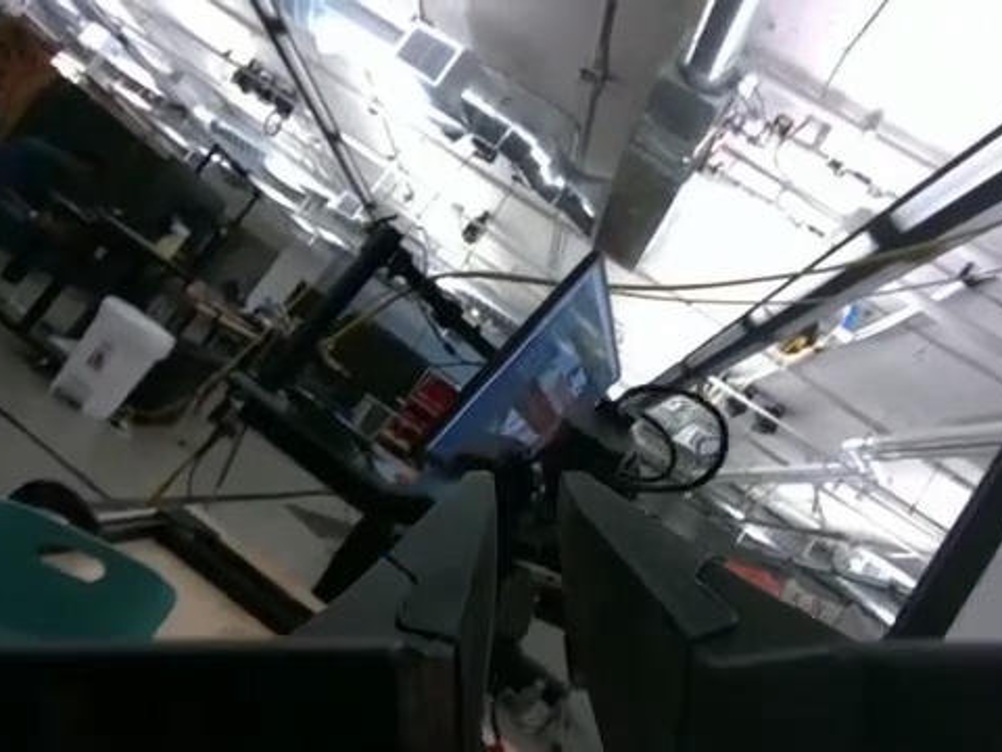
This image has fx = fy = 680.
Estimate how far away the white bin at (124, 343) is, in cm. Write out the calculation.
Actual size ≈ 40.2 cm
Opposite edges: (80, 342), (140, 380)
Size in pixels = sqrt((140 - 80)^2 + (380 - 342)^2) = 71 px
Depth = focal length * actual size / size in pixels = 680 * 40.2 / 71 = 385.0 cm
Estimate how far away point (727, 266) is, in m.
3.842
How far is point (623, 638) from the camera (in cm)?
7.5
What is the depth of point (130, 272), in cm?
424.4
